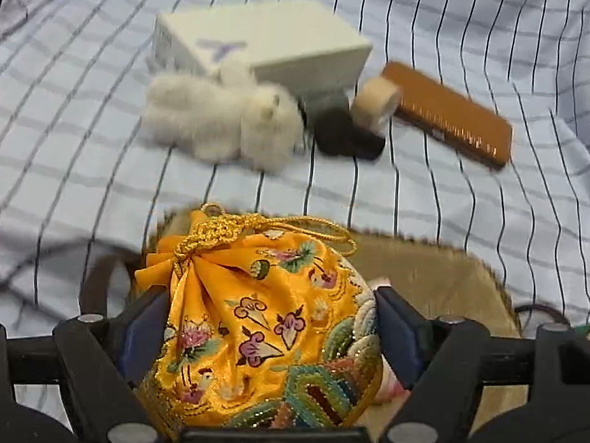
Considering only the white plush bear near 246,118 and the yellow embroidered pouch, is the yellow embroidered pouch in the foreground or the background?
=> The foreground.
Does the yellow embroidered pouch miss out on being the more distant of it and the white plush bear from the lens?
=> Yes.
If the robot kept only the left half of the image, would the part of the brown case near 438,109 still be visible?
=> No.
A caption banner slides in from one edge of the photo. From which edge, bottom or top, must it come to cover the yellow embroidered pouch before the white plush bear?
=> Bottom.
